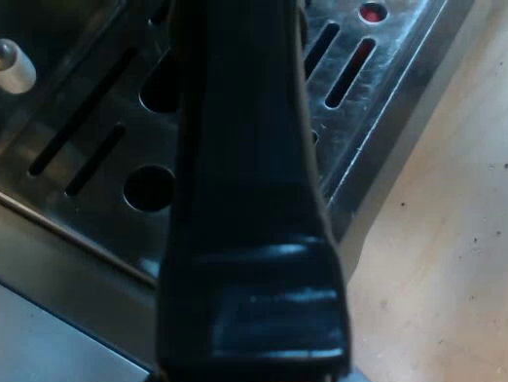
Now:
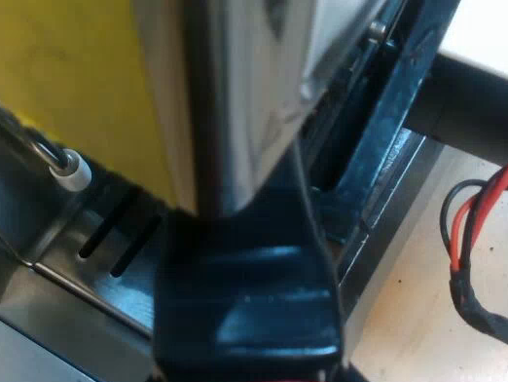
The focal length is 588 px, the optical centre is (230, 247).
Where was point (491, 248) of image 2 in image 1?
[506, 165]
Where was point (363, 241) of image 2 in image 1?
[359, 150]
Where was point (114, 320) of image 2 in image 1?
[70, 245]
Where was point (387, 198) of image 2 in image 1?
[387, 101]
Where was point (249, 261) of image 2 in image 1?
moved
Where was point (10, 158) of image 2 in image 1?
out of view
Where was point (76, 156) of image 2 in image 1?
[13, 47]
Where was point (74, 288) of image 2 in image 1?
[24, 210]
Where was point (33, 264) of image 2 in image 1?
out of view
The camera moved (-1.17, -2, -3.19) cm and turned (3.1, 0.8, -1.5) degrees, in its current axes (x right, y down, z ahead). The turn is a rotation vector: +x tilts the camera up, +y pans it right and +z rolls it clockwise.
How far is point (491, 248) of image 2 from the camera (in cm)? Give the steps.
Match in image 1: (506, 165)
Lens distortion: small
Without the rotation = (506, 165) rotated by (-3.1, -0.8, 1.5) degrees = (496, 205)
Parallax in y = 205 - 248 = -43 px
Pixels from centre = 205 - 247 = -42 px
Depth = (focal length * move down - pixels from centre * move ahead) / parallax = (588 * (-2) - (-42) * (-3.19)) / (-43) = (-1176 - 133.98) / (-43) = -1309.98 / (-43) = 30.5 cm
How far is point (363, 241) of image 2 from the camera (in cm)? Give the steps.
Match in image 1: (359, 150)
Lens distortion: small
Without the rotation = (359, 150) rotated by (-3.1, -0.8, 1.5) degrees = (352, 186)
Parallax in y = 186 - 241 = -55 px
Pixels from centre = 186 - 247 = -61 px
Depth = (focal length * move down - pixels from centre * move ahead) / parallax = (588 * (-2) - (-61) * (-3.19)) / (-55) = (-1176 - 194.59) / (-55) = -1370.59 / (-55) = 24.9 cm
